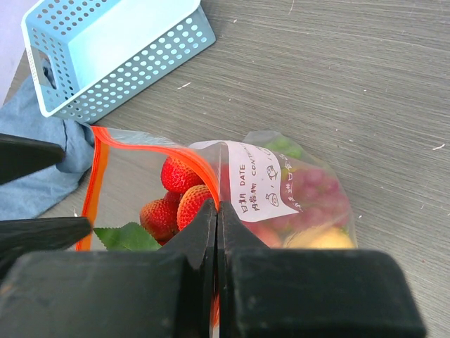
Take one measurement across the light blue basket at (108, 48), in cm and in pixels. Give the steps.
Physical size ≈ 25.5 cm
Opposite edges: (29, 61), (184, 61)
Apparent size = 184 - 29 = 155 px
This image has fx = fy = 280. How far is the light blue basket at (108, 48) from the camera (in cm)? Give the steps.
Distance from the camera = focal length * physical size / apparent size = 280 * 25.5 / 155 = 46.1 cm
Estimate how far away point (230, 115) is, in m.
0.397
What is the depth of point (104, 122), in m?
0.483
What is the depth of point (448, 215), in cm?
28.9
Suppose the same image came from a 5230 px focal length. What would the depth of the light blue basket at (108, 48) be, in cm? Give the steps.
Distance from the camera = focal length * physical size / apparent size = 5230 * 25.5 / 155 = 860.4 cm
